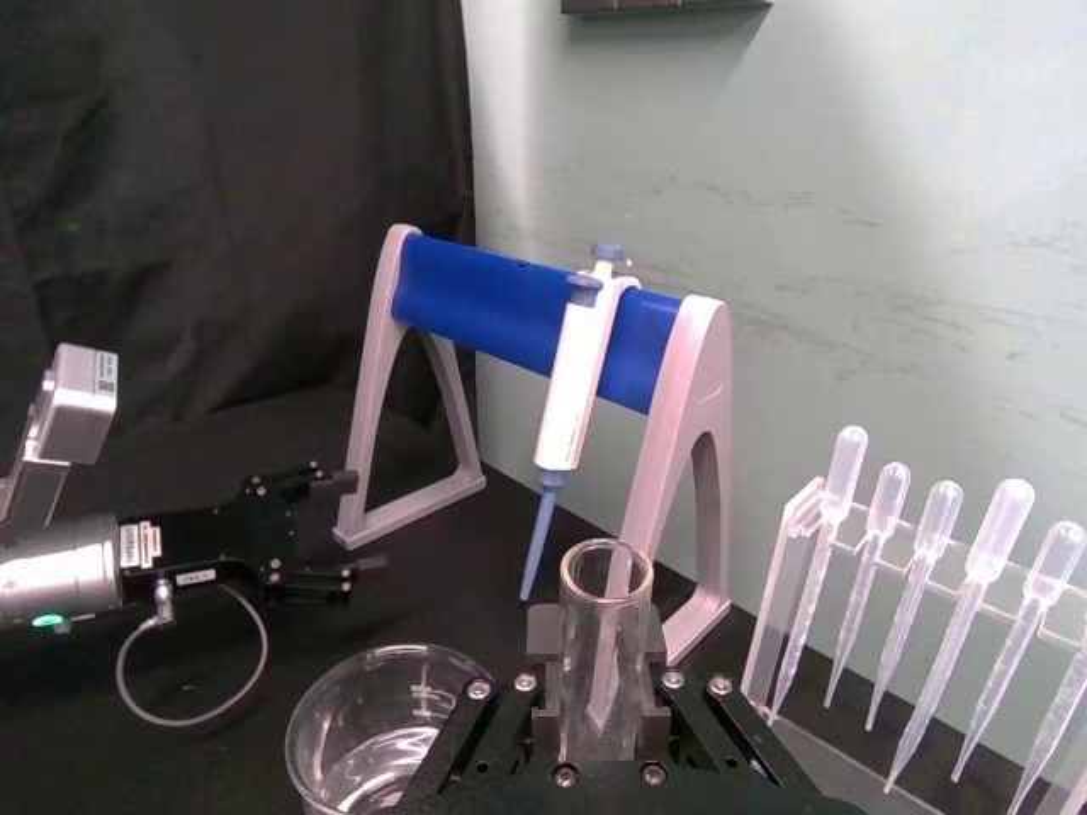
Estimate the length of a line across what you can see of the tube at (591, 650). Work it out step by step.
Physical span ≈ 1.6 cm
Edges: (563, 650), (644, 650)
Span in the image = 644 − 563 = 81 px
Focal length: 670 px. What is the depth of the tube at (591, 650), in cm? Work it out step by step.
Depth = focal length × physical span / span in the image = 670 × 1.6 / 81 = 13.2 cm
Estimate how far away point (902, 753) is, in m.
0.36
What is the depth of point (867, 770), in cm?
41.3
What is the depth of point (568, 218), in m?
0.96
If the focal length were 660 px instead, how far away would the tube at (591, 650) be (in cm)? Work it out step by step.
Depth = focal length × physical span / span in the image = 660 × 1.6 / 81 = 13.0 cm
